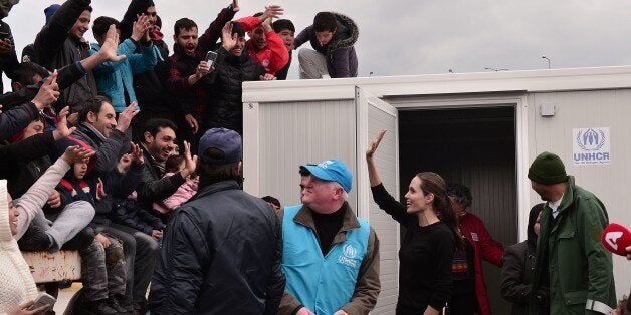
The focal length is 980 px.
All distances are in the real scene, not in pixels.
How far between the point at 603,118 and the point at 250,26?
3.96 meters

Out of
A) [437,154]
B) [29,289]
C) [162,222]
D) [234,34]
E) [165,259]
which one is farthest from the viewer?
[437,154]

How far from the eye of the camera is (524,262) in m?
7.57

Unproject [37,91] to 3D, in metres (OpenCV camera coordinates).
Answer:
(-1.95, -0.46, 6.88)

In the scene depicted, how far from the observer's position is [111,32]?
7715 mm

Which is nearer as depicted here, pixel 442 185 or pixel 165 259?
pixel 165 259

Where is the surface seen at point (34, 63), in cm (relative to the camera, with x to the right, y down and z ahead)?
(-228, -76, 793)

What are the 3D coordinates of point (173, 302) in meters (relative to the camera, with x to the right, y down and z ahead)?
(-0.62, 0.63, 4.24)

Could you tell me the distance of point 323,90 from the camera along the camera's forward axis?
27.5 ft

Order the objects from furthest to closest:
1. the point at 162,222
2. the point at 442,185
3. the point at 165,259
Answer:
the point at 162,222, the point at 442,185, the point at 165,259

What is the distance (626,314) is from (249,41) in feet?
20.7

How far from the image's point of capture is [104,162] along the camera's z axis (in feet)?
22.9

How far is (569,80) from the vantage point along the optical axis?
8008mm

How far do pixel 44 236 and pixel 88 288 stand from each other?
67cm

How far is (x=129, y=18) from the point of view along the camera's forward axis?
30.7ft

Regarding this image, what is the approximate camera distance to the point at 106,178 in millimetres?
7340

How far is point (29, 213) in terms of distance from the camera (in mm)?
5742

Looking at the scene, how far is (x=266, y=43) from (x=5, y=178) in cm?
456

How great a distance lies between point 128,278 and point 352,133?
2310mm

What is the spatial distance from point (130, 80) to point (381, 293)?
3.21 metres

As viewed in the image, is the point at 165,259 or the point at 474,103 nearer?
the point at 165,259

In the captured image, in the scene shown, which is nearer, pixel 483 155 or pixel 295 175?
pixel 295 175

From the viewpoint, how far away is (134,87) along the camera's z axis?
962cm
